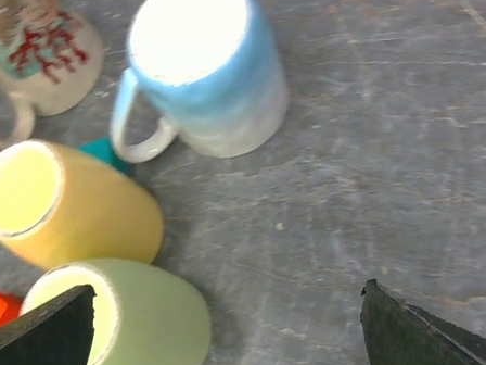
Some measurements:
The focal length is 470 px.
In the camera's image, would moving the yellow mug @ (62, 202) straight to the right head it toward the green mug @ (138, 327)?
yes

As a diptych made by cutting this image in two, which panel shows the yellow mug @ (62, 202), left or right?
left

